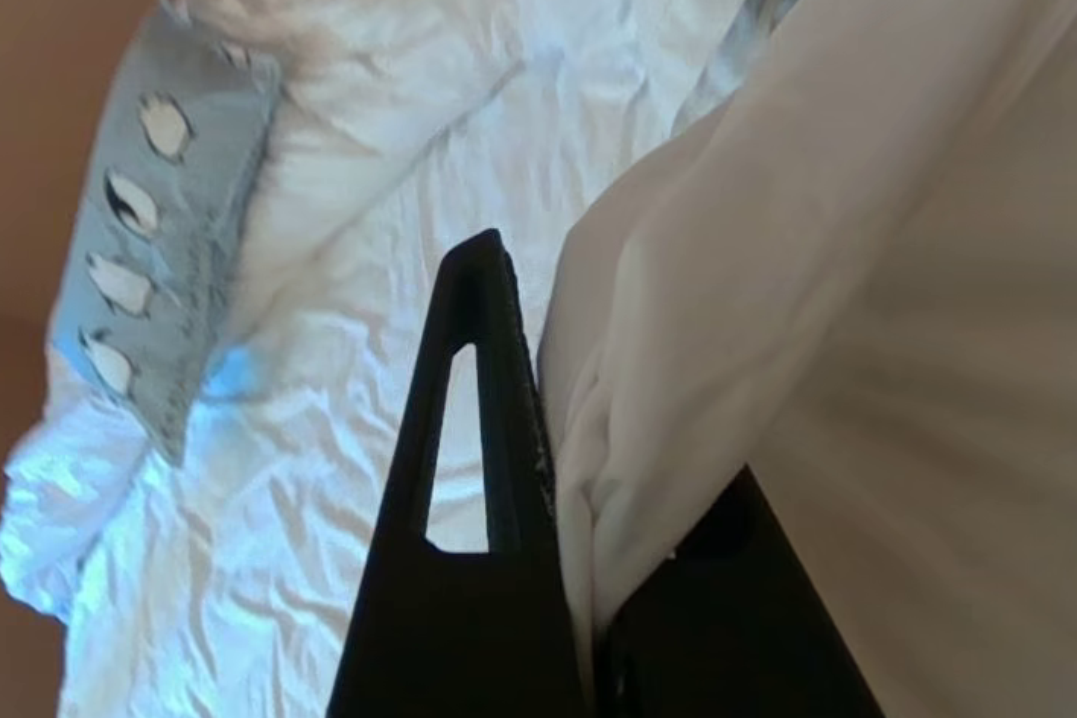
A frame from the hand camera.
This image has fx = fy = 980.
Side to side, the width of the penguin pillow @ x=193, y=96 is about 0.23 metres.
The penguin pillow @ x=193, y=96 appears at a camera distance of 1.24 metres.
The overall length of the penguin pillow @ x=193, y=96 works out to 0.52 metres.
